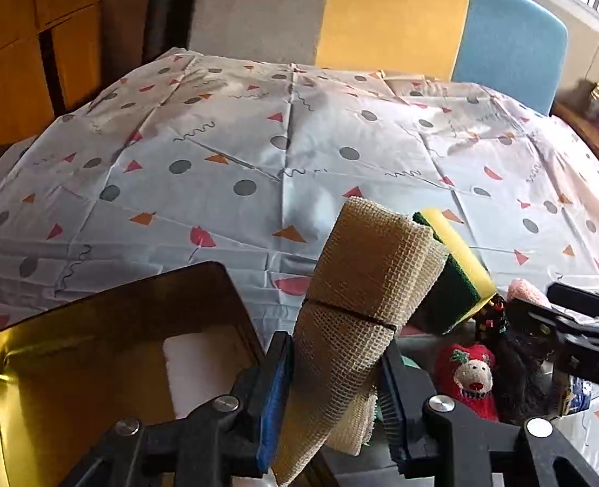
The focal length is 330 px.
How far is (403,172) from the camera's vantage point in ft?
1.536

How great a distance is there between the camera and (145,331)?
0.853 feet

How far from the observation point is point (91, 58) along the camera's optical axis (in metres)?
0.927

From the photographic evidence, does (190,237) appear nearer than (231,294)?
No

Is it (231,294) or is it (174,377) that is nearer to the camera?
(174,377)

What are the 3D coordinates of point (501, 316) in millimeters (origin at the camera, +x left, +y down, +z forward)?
(-182, 66, 256)

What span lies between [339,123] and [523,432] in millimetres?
517

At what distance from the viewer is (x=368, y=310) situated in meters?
0.097

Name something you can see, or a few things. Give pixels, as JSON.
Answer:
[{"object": "rolled beige mesh cloth", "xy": [367, 284]}]

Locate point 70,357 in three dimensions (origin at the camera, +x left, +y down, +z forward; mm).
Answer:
(209, 98, 234)

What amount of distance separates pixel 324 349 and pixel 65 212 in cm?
40.2

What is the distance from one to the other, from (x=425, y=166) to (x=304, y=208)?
0.780ft

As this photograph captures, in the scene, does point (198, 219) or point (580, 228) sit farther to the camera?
point (580, 228)

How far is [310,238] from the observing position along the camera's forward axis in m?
0.348

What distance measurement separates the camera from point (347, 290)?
0.334 ft

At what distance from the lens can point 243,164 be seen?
421mm

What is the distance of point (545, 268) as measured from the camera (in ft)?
1.191

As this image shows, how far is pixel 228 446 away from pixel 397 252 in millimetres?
71
